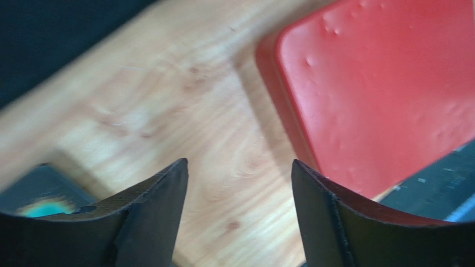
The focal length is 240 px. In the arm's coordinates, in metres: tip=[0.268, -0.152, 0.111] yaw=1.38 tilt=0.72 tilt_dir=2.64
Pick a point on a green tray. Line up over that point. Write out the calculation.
Green tray: at (41, 207)
Where the gripper would land: (214, 134)
Error right in the image: about -0.152 m
Error up in the image: about -0.054 m
Image right, in the arm's axes = (cos(yaw), sin(yaw)) = (cos(1.38), sin(1.38)) = (0.190, 0.982)
Image up, in the arm's axes = (-sin(yaw), cos(yaw)) = (-0.982, 0.190)
Move = error right * image right + error up * image up = -0.152 * (0.190, 0.982) + (-0.054) * (-0.982, 0.190) = (0.024, -0.160) m
New position = tip + move = (0.268, -0.152) + (0.024, -0.160) = (0.292, -0.312) m
Length of the move = sqrt(0.024^2 + (-0.160)^2) = 0.162 m
Lined up already (within 0.02 m)? 0.162 >= 0.02, so no
